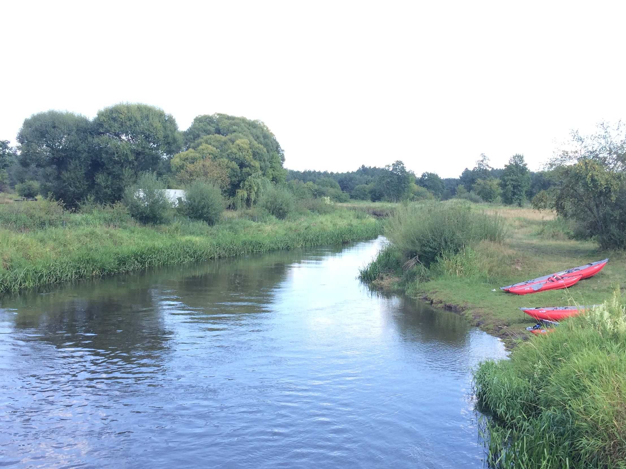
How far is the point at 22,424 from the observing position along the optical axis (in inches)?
379

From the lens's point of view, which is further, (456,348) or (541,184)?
(541,184)

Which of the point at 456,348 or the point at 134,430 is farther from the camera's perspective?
the point at 456,348

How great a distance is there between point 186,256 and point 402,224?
11.9 m

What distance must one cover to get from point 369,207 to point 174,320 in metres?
59.1

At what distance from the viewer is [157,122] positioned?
43.1m

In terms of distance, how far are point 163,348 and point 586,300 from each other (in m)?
10.5

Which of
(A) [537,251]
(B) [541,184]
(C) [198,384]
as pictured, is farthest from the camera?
(B) [541,184]

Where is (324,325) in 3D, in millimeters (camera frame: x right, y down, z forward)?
(347, 2620, 17148)

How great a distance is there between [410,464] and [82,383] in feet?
21.7

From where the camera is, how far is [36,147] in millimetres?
39151

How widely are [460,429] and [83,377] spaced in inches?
288

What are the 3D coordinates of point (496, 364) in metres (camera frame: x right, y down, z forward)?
(3.53, 2.48, 11.39)

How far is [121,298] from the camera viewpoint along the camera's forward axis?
20.8 m

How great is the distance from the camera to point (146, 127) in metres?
42.3

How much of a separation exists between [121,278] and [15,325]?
916cm

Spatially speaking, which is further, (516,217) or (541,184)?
(541,184)

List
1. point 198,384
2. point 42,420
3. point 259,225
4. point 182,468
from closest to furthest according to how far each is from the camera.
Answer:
point 182,468
point 42,420
point 198,384
point 259,225

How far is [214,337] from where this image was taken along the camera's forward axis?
15607 mm

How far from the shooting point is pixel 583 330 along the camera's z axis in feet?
30.7

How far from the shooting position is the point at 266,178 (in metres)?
50.8

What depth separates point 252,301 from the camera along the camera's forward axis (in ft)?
68.8

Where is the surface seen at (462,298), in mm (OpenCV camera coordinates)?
(4907, 2108, 19428)
